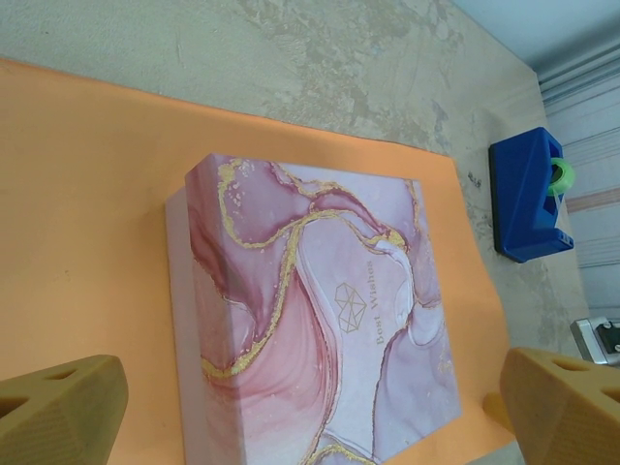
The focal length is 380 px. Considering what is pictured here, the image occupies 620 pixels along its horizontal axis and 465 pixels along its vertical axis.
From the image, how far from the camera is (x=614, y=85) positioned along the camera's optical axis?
697 mm

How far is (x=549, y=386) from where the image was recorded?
0.076m

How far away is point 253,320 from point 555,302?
547 mm

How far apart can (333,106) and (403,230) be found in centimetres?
14.6

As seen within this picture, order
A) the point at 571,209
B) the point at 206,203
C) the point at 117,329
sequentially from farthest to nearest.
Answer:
the point at 571,209 → the point at 117,329 → the point at 206,203

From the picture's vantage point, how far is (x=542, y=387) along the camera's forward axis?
0.078m

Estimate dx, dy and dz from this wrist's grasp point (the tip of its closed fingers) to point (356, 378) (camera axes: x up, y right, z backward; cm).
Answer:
(-3.7, 2.2, -9.2)

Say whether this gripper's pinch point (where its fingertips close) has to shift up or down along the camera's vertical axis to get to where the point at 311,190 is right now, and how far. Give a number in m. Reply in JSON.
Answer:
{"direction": "up", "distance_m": 0.056}

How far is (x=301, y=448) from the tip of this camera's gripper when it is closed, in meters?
0.087

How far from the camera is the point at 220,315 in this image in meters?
0.153

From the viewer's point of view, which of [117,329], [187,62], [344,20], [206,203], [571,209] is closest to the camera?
[206,203]

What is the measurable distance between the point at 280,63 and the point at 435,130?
21.2 cm

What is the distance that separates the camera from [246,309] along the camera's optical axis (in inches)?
6.08

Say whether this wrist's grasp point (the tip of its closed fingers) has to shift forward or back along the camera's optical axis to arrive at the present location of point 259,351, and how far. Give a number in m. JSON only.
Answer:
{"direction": "forward", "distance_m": 0.061}

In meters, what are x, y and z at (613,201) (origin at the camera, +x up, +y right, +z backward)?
(0.057, 0.558, -0.682)

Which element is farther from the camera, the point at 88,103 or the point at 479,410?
the point at 479,410

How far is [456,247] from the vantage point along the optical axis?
1.321 feet

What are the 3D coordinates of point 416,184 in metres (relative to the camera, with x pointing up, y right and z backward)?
(0.032, 0.072, -0.250)

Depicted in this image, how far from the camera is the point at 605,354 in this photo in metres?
0.314

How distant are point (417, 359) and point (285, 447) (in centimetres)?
9.6

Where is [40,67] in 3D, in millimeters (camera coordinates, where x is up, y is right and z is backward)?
(83, -134, -189)

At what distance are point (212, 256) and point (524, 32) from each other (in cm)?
82.4

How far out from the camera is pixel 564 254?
0.607 metres

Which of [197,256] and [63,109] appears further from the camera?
[63,109]

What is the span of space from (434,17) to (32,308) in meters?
0.532

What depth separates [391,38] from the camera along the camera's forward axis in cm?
41.0

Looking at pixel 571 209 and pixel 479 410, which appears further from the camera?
pixel 571 209
